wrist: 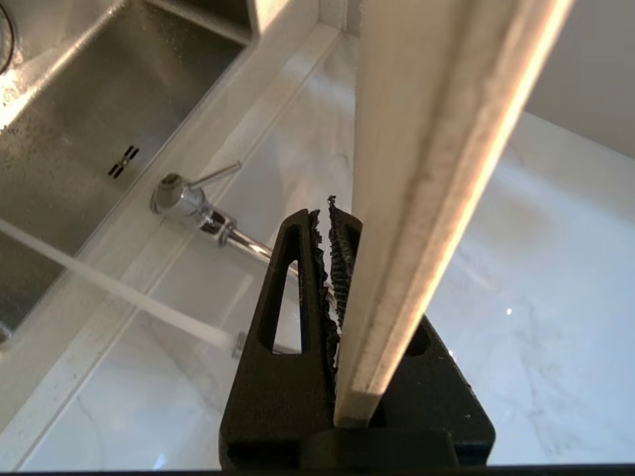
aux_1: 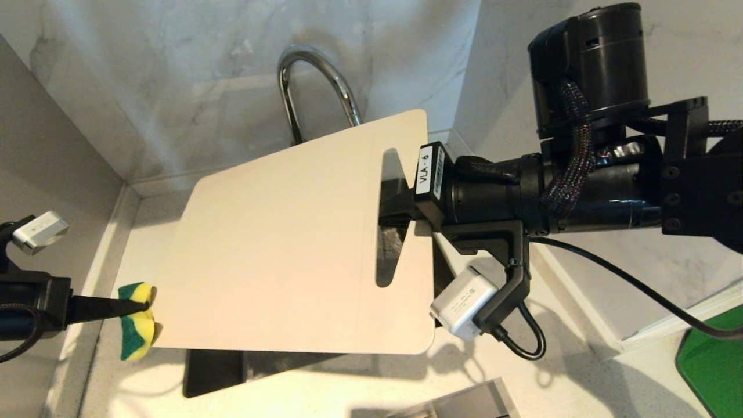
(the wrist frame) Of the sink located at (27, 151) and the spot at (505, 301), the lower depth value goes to the sink located at (27, 151).
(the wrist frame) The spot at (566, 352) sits 599 mm from the camera.
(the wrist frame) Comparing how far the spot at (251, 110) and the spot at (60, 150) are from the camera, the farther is the spot at (251, 110).
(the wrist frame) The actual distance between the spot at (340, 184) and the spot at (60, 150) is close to 379 mm.
